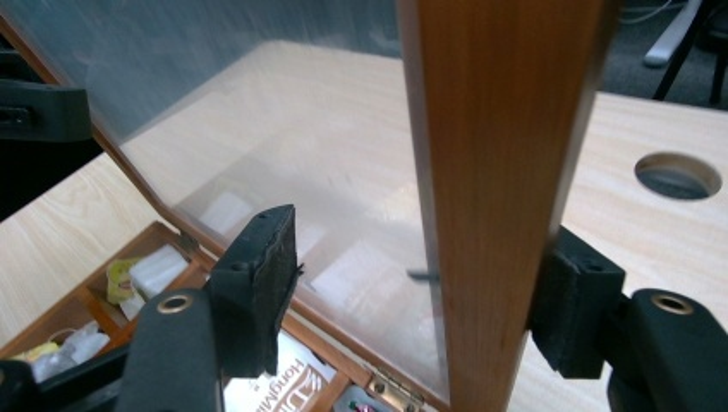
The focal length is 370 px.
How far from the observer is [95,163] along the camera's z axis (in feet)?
1.484

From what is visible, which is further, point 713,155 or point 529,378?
point 713,155

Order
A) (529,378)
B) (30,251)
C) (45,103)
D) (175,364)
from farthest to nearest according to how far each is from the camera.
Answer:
(30,251), (529,378), (45,103), (175,364)

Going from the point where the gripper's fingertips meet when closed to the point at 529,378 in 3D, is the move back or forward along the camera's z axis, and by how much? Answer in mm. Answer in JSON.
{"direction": "forward", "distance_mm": 90}

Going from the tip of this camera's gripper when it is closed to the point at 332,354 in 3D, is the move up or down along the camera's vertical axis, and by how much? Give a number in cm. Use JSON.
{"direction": "down", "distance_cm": 6.5}

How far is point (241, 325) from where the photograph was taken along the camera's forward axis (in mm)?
69

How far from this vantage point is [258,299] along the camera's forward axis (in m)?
0.069

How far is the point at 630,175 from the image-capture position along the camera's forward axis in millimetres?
274

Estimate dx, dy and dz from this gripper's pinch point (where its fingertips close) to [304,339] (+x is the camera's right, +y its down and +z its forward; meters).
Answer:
(-0.038, 0.060, 0.074)

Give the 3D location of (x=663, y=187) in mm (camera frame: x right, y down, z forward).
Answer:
(215, -13, 265)

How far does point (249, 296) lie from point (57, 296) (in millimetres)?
354

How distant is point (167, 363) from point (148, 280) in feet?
0.737

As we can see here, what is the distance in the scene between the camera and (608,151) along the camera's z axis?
29.4cm

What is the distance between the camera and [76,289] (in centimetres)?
24.6

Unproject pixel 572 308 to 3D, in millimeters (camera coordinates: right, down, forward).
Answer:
(38, 18, 67)

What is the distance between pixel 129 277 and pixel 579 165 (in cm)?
34.5

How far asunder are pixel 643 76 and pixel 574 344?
62.37 inches

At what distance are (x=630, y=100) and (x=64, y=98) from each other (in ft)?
1.324

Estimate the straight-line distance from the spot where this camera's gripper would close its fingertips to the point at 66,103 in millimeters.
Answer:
150

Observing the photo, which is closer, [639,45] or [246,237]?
[246,237]

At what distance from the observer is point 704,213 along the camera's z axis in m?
0.242

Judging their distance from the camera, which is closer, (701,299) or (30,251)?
(701,299)

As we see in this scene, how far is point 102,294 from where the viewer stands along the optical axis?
0.255 m

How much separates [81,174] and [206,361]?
506 millimetres

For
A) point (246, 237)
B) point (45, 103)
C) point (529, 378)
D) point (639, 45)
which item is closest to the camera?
point (246, 237)

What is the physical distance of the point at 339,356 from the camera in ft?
0.580

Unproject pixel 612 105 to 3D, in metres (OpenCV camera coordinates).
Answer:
(0.220, -0.089, 0.328)
